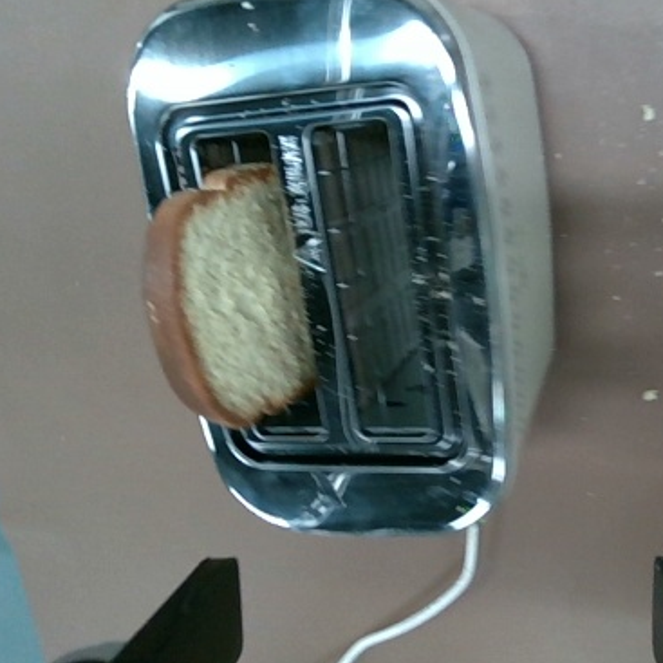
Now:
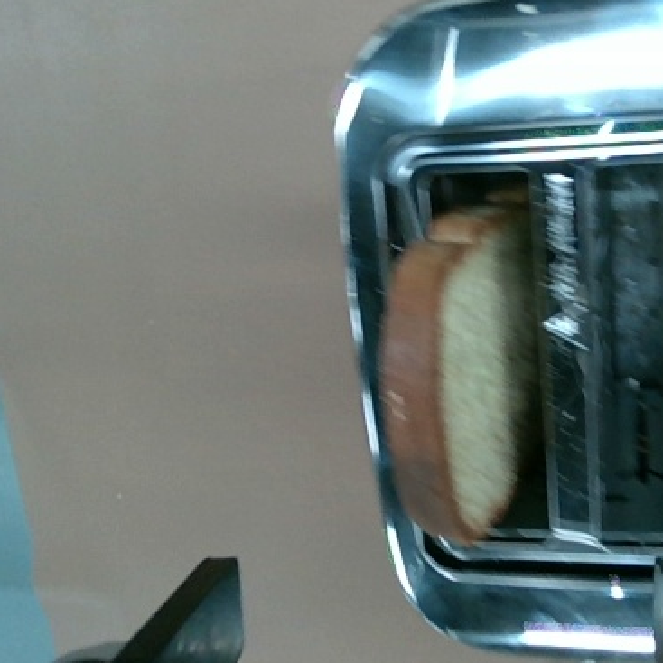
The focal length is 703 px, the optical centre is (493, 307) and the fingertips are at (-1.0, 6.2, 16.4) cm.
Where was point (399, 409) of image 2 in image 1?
[153, 314]
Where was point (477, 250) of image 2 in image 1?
[230, 195]
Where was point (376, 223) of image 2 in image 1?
[163, 178]
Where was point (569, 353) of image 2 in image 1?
[314, 276]
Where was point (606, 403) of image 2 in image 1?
[359, 320]
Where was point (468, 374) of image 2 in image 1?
[224, 292]
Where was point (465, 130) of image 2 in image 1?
[215, 102]
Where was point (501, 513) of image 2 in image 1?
[276, 409]
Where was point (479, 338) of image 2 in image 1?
[239, 266]
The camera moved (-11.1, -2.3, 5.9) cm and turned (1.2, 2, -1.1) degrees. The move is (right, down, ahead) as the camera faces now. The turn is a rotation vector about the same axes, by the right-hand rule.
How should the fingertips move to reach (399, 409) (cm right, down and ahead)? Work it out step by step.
Same point in image 1: (153, 314)
Lens distortion: small
Corrected for the turn = (153, 314) rotated by (-1.2, -2, 1.1) degrees = (122, 322)
Parallax in x = 122 − 399 = -277 px
Pixels from centre = 122 − 493 = -371 px
Depth = (focal length × move right − pixels from centre × move ahead) / parallax = (703 × (-11.1) − (-371) × 5.9) / (-277) = (-7803.3 − (-2188.9)) / (-277) = -5614.4 / (-277) = 20.3 cm
Right of the camera = (x − centre x) × depth / focal length = (399 − 493) × 20.3 / 703 = -2.7 cm
Down from the camera = (y − centre y) × depth / focal length = (409 − 307) × 20.3 / 703 = 2.9 cm
Offset = (right, down, depth) − fingertips = (-2.7, 2.9, 20.3) − (-1.0, 6.2, 16.4) = (-1.7, -3.3, 3.9) cm
Between the fingers? no
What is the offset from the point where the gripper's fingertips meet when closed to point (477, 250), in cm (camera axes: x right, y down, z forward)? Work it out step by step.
Same point in image 1: (230, 195)
Lens distortion: small
Corrected for the turn = (230, 195) rotated by (-1.2, -2, 1.1) degrees = (205, 203)
Parallax in x = 205 − 477 = -272 px
Pixels from centre = 205 − 493 = -288 px
Depth = (focal length × move right − pixels from centre × move ahead) / parallax = (703 × (-11.1) − (-288) × 5.9) / (-272) = (-7803.3 − (-1699.2)) / (-272) = -6104.1 / (-272) = 22.4 cm
Right of the camera = (x − centre x) × depth / focal length = (477 − 493) × 22.4 / 703 = -0.5 cm
Down from the camera = (y − centre y) × depth / focal length = (250 − 307) × 22.4 / 703 = -1.8 cm
Offset = (right, down, depth) − fingertips = (-0.5, -1.8, 22.4) − (-1.0, 6.2, 16.4) = (0.5, -8.0, 6.0) cm
Between the fingers? no
